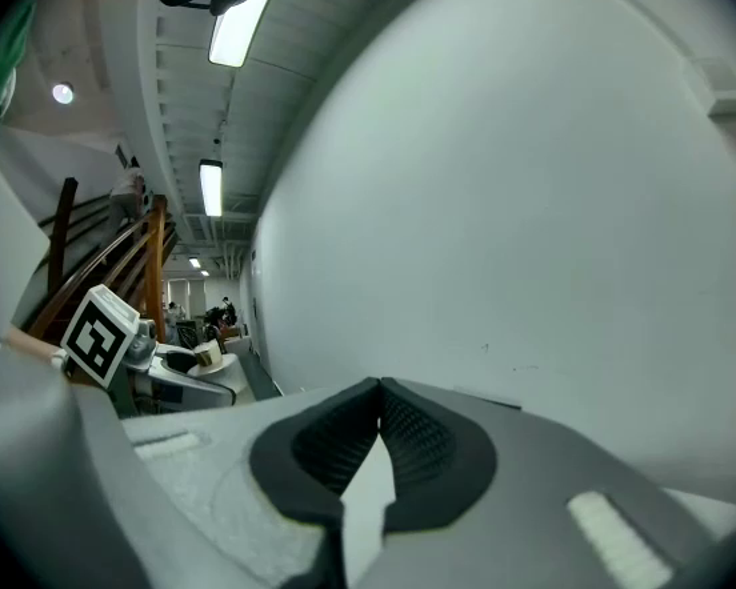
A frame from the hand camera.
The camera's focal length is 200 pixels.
<question>Let me know the depth of the spot at (x=399, y=229).</question>
<answer>Around 50.6cm.</answer>
<question>Work out how far the spot at (x=247, y=187) is from the camera's viewpoint.</question>
<answer>It's about 219.2cm away.</answer>
<question>Depth of the spot at (x=214, y=349) from the viewer?</question>
<answer>I'd say 20.4cm.</answer>
